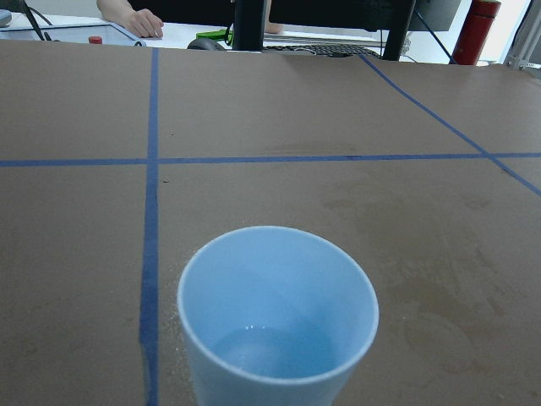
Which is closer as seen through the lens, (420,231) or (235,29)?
(420,231)

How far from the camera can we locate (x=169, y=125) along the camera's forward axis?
448 millimetres

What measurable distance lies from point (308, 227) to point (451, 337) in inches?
5.15

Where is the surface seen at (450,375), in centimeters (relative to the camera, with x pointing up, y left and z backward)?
(-10.1, -10.5, -22.7)

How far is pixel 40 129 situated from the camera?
40.6cm

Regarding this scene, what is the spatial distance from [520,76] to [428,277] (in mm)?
747

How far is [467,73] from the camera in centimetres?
79.4

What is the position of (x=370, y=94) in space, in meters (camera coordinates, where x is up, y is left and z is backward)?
(0.171, -0.159, -0.620)

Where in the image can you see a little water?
(275, 351)

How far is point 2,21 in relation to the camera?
0.951m

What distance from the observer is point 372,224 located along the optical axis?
0.339m

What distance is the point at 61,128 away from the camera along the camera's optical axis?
0.413m

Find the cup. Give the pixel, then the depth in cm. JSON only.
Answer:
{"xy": [279, 279], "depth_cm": 19.8}

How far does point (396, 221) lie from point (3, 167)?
0.350 meters

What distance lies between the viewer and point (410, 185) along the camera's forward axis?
0.401 m

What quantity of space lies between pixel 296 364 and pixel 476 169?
354 millimetres

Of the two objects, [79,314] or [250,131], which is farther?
[250,131]

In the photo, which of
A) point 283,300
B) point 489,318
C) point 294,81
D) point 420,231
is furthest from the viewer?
point 294,81

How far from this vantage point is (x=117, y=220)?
30.4 cm
